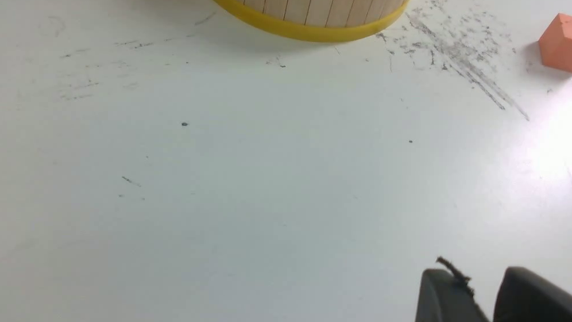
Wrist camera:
What is the distance between the camera and the spot at column 49, row 11? Around 42.8 cm.
Give me the depth of the spot at column 293, row 158. Around 38.5 cm.
What's the distance from my viewpoint to the bare table near column 193, row 194? Around 35.4 cm.
depth from camera for the spot at column 61, row 105 Around 37.7 cm.
Can you tell how far the spot at column 97, row 96 is from the camera? Around 38.7 cm.
Depth to the spot at column 19, row 21, please. Around 41.6 cm.
Distance of the spot at column 464, row 253 from the lens? Around 36.4 cm.
At what distance from the camera does the spot at column 243, row 76 appear? Around 42.4 cm.
